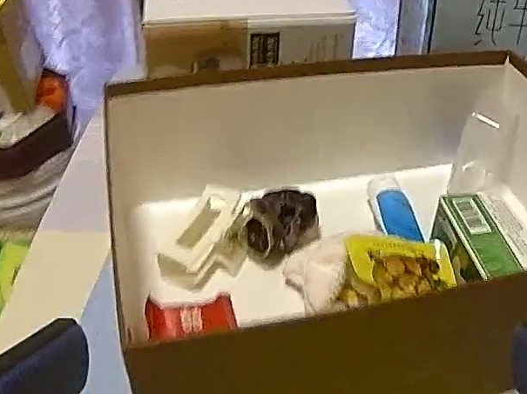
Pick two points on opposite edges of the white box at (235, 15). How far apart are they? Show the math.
Real size ~ 17.7 cm
Opposite edges: (142, 24), (350, 6)
Apparent size = sqrt((350 - 142)**2 + (24 - 6)**2) = 209 px
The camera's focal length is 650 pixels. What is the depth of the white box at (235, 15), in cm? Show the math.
Depth = focal length * real size / apparent size = 650 * 17.7 / 209 = 55.0 cm
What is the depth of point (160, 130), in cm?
49.0
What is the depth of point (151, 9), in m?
0.532
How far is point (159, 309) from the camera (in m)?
0.401
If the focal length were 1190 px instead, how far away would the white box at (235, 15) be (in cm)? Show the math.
Depth = focal length * real size / apparent size = 1190 * 17.7 / 209 = 100.8 cm
